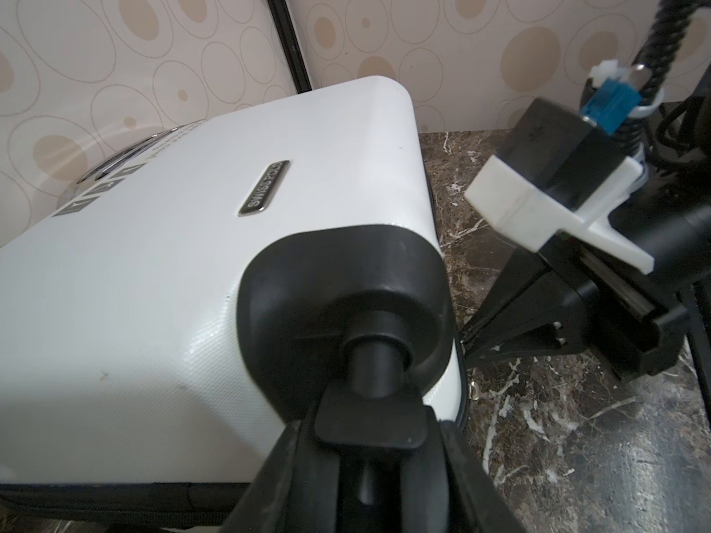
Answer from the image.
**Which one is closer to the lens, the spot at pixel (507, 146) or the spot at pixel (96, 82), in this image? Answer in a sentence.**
In the depth comparison of the spot at pixel (507, 146) and the spot at pixel (96, 82), the closer one is the spot at pixel (507, 146).

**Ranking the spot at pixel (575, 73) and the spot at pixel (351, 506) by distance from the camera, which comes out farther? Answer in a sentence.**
When the spot at pixel (575, 73) and the spot at pixel (351, 506) are compared by camera distance, the farther is the spot at pixel (575, 73).

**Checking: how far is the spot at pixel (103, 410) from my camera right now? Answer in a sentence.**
The spot at pixel (103, 410) appears at a camera distance of 107 millimeters.

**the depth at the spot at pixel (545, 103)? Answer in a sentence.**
In camera coordinates, the spot at pixel (545, 103) has a depth of 109 millimeters.

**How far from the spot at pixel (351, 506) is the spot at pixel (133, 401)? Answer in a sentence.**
The 3D distance between the spot at pixel (133, 401) and the spot at pixel (351, 506) comes to 79 millimeters.

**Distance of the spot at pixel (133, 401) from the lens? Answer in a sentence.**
The depth of the spot at pixel (133, 401) is 102 millimeters.

